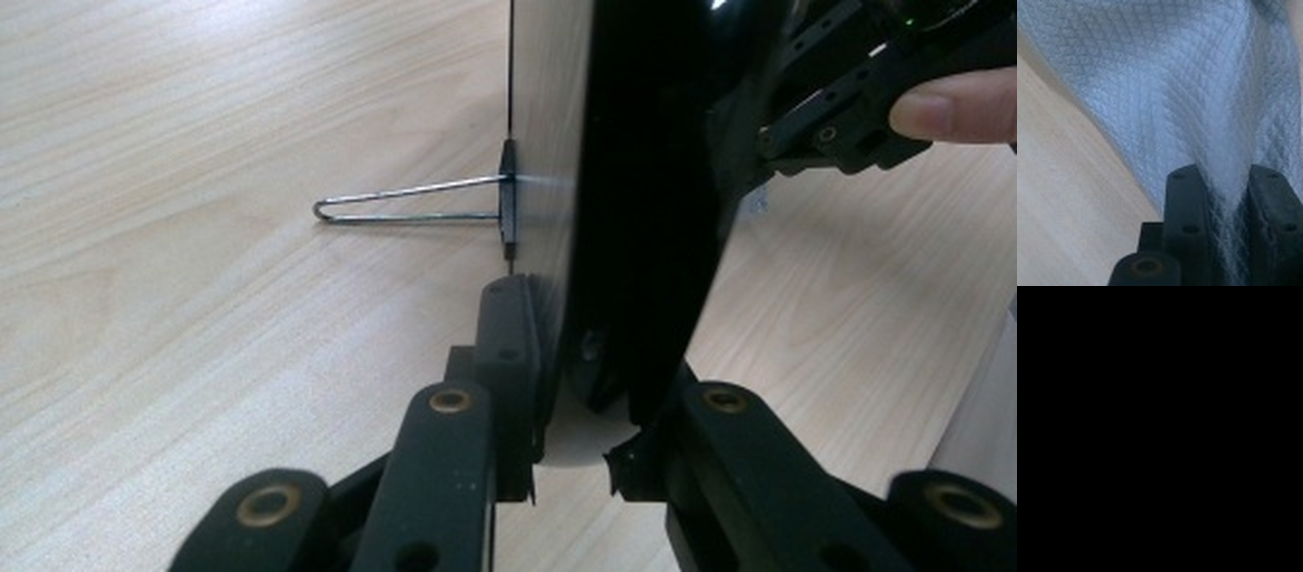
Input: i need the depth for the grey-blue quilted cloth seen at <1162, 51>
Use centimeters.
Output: 11.0 cm.
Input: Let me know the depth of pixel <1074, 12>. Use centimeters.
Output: 10.6 cm.
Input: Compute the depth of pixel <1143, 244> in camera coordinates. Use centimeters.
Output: 7.9 cm.
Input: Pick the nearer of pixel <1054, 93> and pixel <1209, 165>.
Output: Pixel <1209, 165>.
